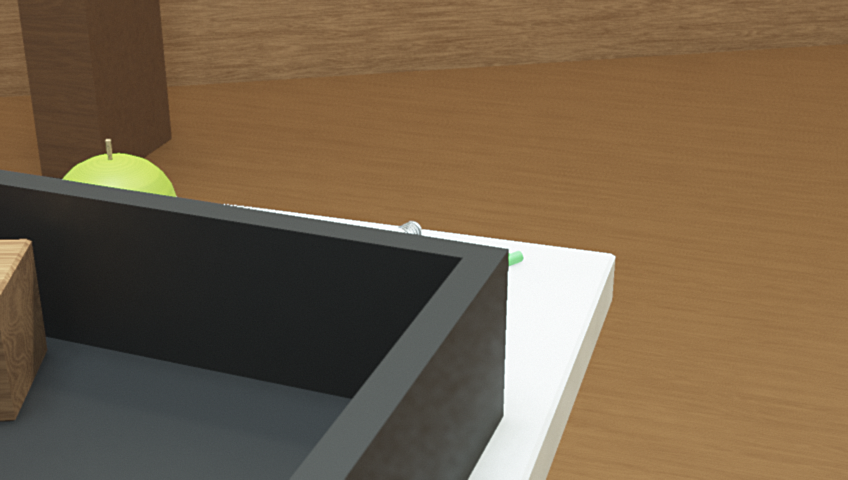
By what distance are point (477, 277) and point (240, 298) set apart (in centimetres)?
11.2

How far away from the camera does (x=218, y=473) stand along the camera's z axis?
1.485 ft

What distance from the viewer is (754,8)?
165.11 inches

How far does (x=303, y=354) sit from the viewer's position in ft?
1.64

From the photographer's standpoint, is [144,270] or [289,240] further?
[144,270]

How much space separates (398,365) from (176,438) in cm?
13.1

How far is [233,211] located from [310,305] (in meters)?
0.05

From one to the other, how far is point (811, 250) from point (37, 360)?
248.8 cm

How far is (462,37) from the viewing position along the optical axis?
4.01 meters

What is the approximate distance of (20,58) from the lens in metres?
3.74

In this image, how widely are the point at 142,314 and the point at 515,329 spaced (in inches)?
6.56

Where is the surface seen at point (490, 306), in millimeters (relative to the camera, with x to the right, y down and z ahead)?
(24, 24, 448)

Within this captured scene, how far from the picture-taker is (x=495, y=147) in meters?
3.38

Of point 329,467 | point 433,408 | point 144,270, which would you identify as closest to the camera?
point 329,467

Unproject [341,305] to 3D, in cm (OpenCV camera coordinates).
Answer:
(-3.3, 2.6, 48.2)

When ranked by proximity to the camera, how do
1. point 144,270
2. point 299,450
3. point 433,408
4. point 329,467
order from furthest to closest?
point 144,270, point 299,450, point 433,408, point 329,467

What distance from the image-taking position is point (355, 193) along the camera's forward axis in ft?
10.09

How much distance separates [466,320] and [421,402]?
0.04m

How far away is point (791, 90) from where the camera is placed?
12.607 feet

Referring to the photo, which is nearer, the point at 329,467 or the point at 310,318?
the point at 329,467

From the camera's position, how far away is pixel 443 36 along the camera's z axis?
13.114ft

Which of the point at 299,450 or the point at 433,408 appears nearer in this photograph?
the point at 433,408

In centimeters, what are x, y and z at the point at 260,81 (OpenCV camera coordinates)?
(-52.5, -50.9, 392.1)
